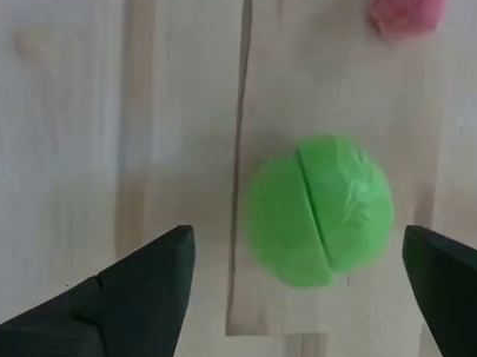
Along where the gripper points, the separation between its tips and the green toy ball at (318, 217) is one centimetre.
